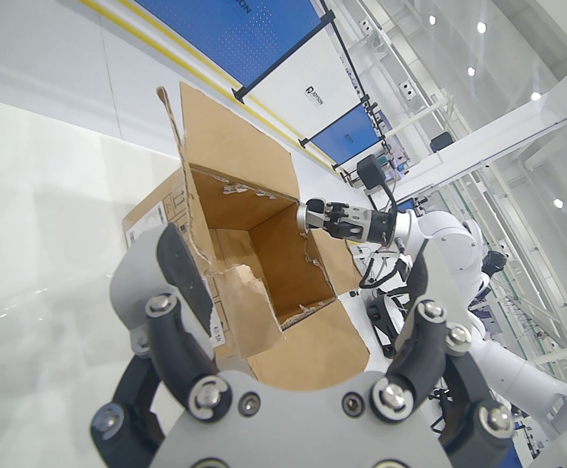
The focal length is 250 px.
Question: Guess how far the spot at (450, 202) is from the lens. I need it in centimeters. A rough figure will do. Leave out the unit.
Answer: 703

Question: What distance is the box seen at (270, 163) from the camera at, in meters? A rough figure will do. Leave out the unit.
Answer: 0.50

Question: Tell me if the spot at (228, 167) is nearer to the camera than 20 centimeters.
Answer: No

